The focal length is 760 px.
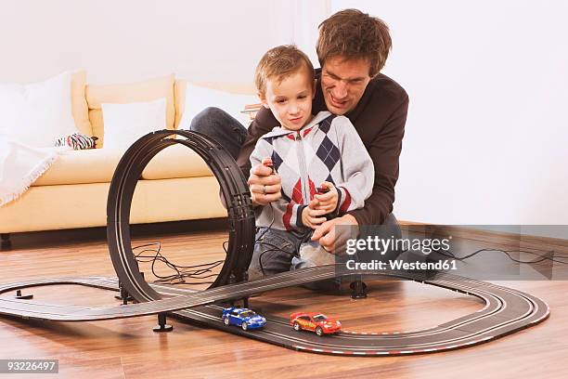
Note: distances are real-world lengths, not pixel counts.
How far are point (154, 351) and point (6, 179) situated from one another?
218 cm

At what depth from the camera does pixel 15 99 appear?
4363 mm

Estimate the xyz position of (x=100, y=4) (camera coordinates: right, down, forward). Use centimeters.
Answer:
(-119, -120, 495)

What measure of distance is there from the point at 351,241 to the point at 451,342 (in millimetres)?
601

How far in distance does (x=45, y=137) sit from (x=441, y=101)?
2.24 metres

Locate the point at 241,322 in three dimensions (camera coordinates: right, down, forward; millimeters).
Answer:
(-95, 298, 1706)

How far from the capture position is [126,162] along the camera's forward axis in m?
2.07

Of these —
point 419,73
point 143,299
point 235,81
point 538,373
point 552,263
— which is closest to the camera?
point 538,373

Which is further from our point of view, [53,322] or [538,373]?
[53,322]

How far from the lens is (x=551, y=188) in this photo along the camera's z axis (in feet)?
9.27

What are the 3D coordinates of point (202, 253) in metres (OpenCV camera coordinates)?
(-0.33, 0.26, 3.13)

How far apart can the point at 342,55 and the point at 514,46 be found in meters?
1.11

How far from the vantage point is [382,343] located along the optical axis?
1547 mm

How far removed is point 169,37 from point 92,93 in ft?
2.56

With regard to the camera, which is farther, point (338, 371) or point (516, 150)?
point (516, 150)

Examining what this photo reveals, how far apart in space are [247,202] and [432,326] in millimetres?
539

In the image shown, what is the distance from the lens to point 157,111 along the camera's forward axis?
4.50 m

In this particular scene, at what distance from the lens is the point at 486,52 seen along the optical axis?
311cm

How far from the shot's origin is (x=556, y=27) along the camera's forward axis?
274 centimetres

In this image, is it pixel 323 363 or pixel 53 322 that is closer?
pixel 323 363

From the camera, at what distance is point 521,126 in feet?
9.67

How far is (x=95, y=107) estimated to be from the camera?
4598 millimetres

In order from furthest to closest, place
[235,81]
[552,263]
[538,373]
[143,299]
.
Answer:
1. [235,81]
2. [552,263]
3. [143,299]
4. [538,373]
